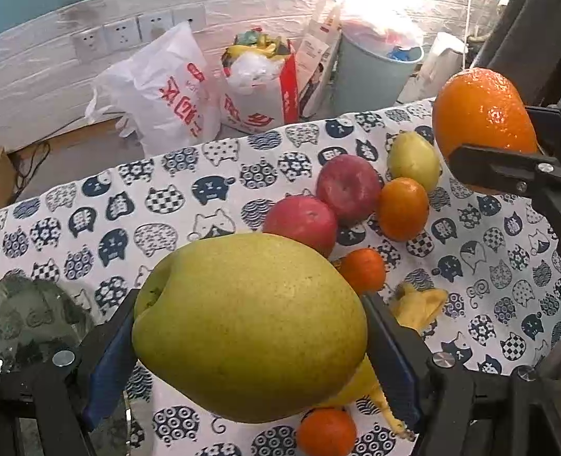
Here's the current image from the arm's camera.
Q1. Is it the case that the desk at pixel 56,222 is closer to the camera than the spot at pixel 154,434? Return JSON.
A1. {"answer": false}

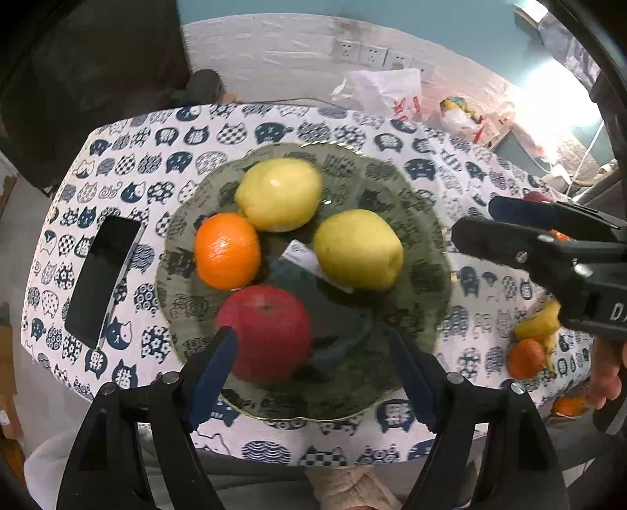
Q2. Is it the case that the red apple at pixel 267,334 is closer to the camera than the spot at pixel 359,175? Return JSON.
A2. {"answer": true}

